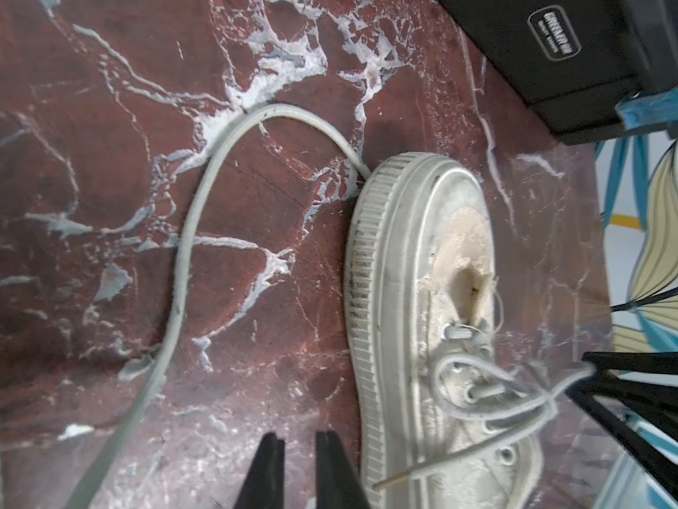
Horizontally, the black toolbox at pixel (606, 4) is offset from the gripper to the right.
Measured in the wrist cam image, the black toolbox's vertical distance from the end effector's aim line is 11 cm up.
The gap from the gripper tips to the shoe at pixel (452, 418) is around 11 cm.
